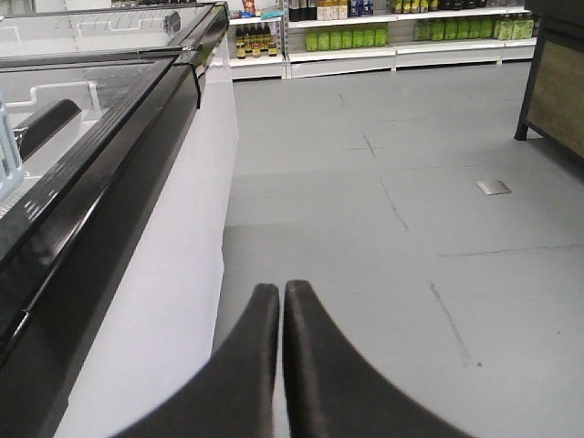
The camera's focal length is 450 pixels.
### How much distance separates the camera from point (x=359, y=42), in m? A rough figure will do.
Close to 3.89 m.

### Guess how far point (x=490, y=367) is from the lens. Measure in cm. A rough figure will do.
Roughly 120 cm from the viewpoint.

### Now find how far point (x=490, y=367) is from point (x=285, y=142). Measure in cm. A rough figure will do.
approx 170 cm

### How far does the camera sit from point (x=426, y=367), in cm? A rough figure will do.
Point (x=426, y=367) sits about 121 cm away.

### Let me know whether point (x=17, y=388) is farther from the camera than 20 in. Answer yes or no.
No.

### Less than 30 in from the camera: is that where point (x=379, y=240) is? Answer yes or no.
No.

